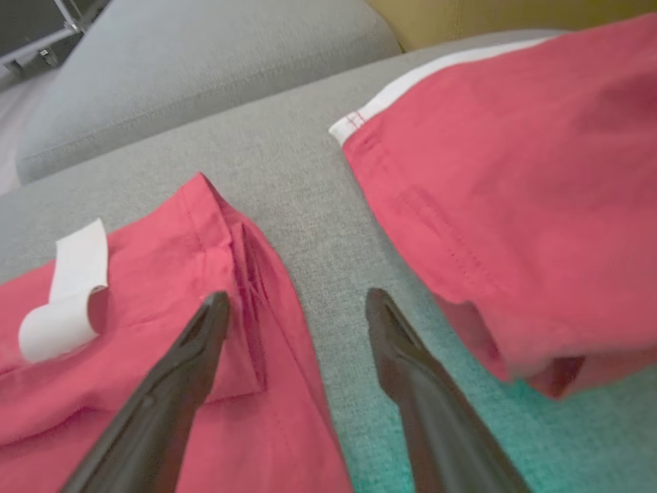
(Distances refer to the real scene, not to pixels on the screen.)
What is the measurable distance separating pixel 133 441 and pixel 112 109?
467 millimetres

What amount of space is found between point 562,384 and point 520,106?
9.1 centimetres

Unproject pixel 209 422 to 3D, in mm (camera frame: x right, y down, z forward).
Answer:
(-38, 56, 99)

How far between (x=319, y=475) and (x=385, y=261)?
0.080 m

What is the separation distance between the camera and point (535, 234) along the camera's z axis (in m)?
0.102

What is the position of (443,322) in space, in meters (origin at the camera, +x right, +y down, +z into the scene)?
(0.039, 0.026, 0.119)

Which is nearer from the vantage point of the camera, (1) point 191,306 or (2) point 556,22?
(1) point 191,306

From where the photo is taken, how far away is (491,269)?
95 millimetres

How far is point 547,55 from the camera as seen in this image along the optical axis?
5.84 inches

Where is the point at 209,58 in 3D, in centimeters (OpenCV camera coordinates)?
(-14.7, -23.2, 41.9)

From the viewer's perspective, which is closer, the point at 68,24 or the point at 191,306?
the point at 191,306

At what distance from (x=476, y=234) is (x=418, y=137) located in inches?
2.35

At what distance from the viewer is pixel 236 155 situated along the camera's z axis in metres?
0.211

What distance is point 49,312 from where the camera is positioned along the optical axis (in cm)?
10.3

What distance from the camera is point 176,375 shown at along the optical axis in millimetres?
71

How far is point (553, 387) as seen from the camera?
97mm

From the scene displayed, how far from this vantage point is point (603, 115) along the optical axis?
0.113 metres

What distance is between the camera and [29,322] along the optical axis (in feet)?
0.329

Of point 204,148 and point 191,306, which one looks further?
point 204,148

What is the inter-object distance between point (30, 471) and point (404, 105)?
0.203 meters

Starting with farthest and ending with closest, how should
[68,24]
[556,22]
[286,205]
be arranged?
[68,24] → [556,22] → [286,205]

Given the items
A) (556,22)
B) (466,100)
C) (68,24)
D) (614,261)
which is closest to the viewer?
(614,261)

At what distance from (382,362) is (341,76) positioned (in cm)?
26.8
